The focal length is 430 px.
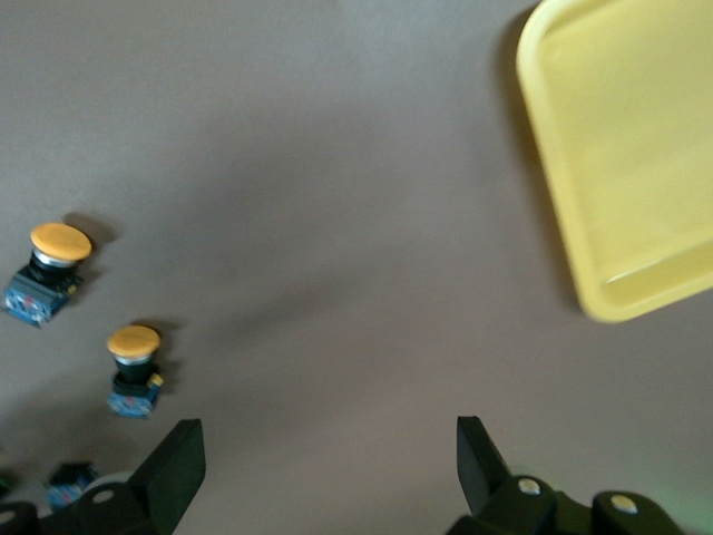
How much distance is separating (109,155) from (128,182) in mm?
22

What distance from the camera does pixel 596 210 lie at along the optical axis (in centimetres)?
35.5

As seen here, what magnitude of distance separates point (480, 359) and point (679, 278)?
0.595 ft

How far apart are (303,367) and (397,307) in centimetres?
10.5

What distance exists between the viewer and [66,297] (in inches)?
13.57

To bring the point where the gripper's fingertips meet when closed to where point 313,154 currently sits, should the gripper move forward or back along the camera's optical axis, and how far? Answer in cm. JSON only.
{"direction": "forward", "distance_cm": 16.1}

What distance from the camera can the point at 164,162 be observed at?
32.1cm

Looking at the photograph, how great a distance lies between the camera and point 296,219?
345 millimetres

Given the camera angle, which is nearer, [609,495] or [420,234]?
[609,495]

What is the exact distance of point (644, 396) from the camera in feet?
1.447

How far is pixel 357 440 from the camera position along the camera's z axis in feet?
1.454

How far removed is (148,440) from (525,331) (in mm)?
384

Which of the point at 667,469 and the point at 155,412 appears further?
the point at 667,469

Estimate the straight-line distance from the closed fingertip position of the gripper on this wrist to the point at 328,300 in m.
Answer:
0.215

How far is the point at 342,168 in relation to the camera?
33.0 centimetres

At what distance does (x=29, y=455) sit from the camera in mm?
428

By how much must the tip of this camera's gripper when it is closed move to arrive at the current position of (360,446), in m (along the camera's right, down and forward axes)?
(0.012, 0.125, 0.283)

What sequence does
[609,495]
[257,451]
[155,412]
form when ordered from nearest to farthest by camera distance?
[609,495]
[155,412]
[257,451]

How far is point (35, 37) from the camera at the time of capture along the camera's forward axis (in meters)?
0.284

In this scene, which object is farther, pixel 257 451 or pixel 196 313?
pixel 257 451

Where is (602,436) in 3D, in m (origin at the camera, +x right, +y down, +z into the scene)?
(0.262, 0.180, 0.461)

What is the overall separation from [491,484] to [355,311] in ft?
0.894

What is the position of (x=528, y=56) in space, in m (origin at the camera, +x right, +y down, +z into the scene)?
(0.111, -0.139, 0.280)

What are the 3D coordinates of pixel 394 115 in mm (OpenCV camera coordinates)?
(26, -113, 316)

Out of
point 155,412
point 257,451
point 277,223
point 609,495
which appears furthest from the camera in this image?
point 257,451

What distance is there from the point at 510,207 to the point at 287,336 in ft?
0.723

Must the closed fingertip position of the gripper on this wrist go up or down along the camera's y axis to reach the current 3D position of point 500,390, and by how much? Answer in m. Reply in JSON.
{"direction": "down", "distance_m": 0.061}
